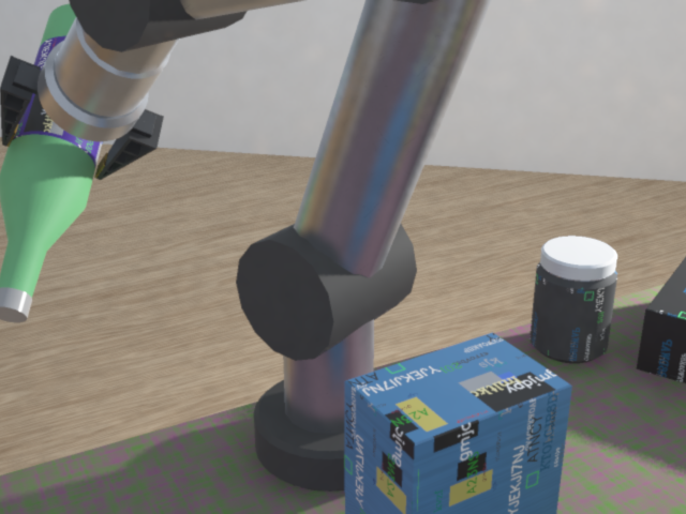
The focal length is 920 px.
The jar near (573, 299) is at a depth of 76.9 centimeters.
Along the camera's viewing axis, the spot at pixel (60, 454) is 215.2 centimeters out.
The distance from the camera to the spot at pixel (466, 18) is 48.8 centimeters.
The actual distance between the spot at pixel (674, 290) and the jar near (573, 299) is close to 9.7 centimeters.
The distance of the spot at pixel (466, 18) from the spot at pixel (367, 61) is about 5.9 centimeters.
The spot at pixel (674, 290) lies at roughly 79.6 centimeters from the camera.
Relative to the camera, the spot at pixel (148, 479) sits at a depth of 66.1 centimeters.
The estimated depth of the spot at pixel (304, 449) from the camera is 63.7 centimeters.
